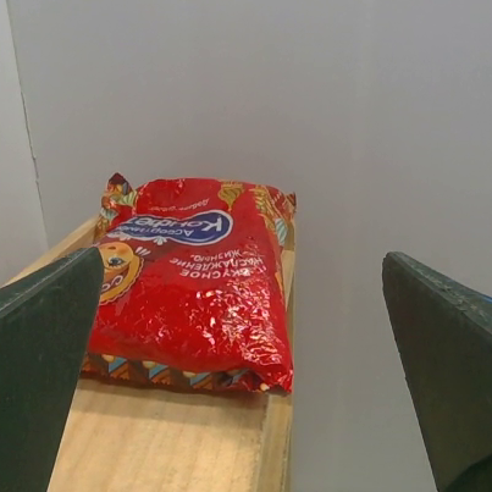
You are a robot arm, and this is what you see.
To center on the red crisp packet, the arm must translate left.
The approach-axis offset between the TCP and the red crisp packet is 6.0 centimeters.
